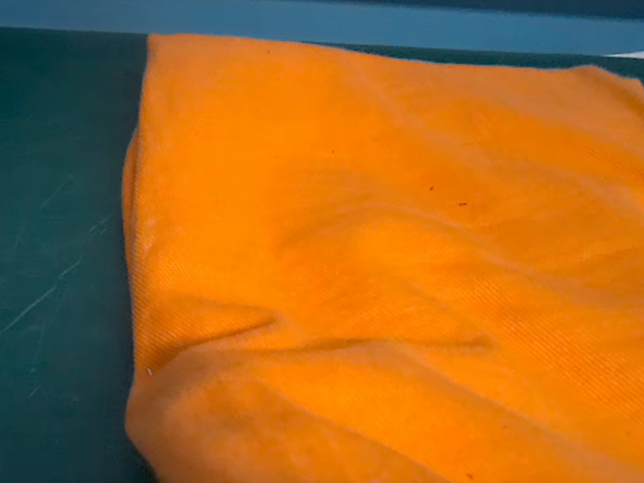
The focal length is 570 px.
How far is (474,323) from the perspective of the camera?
19.2 cm

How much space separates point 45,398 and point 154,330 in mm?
46

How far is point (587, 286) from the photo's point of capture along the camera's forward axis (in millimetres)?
216

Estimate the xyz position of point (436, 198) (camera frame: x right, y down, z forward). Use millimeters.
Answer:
(39, -13, 234)

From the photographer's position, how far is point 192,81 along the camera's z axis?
0.231 m

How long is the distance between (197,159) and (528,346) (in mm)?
122

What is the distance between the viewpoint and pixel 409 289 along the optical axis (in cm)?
19.1

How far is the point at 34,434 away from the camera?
6.13 inches

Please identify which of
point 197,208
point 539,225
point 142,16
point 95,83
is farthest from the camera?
point 142,16

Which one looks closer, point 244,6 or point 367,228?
point 367,228

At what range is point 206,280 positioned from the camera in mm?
178

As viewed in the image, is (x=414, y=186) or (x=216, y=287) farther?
(x=414, y=186)

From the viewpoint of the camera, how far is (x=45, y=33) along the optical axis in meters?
0.321

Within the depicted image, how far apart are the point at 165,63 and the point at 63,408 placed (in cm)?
13.7

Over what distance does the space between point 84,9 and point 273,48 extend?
0.180 m

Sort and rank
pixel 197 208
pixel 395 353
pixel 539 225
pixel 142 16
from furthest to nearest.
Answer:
pixel 142 16
pixel 539 225
pixel 197 208
pixel 395 353

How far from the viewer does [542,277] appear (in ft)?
0.703

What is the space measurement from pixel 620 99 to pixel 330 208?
6.28 inches

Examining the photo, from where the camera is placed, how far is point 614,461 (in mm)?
164

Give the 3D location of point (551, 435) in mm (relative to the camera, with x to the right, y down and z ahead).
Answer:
(56, 47, 160)

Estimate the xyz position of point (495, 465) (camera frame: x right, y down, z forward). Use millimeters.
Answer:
(40, 52, 148)

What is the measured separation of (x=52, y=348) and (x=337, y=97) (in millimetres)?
148

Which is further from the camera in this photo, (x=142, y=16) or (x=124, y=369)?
(x=142, y=16)
